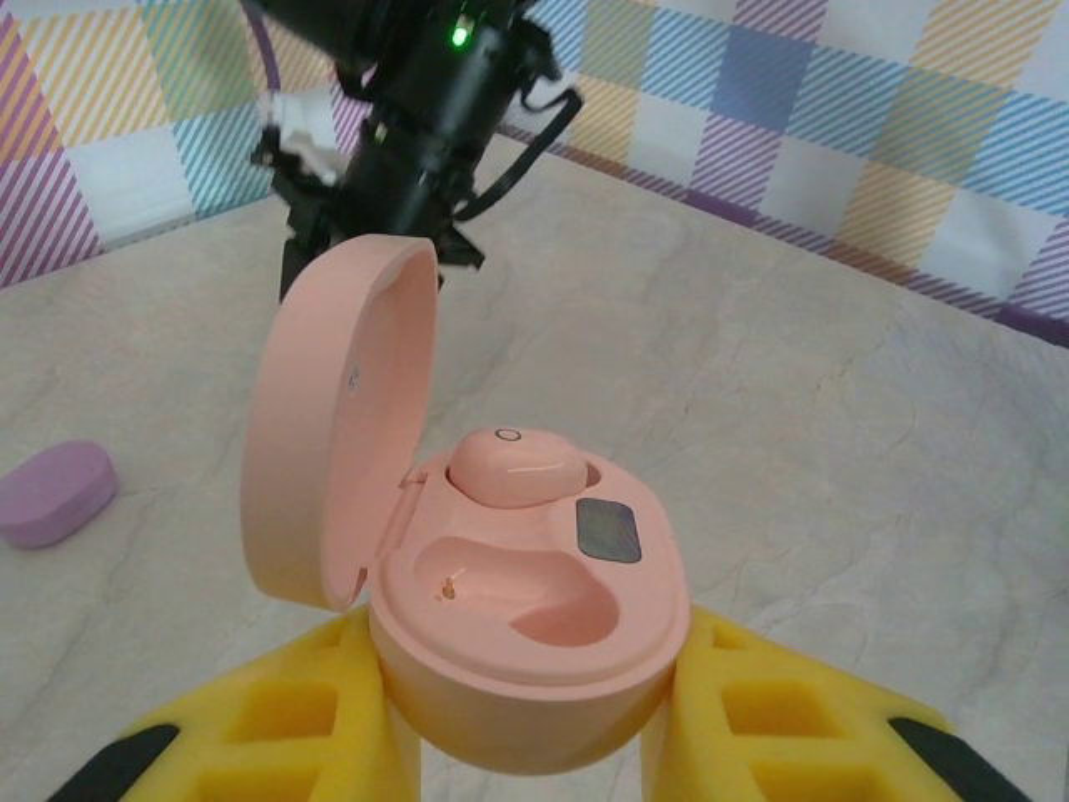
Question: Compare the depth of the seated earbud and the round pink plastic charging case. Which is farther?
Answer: seated earbud

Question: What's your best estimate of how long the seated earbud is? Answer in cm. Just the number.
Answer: 2.1

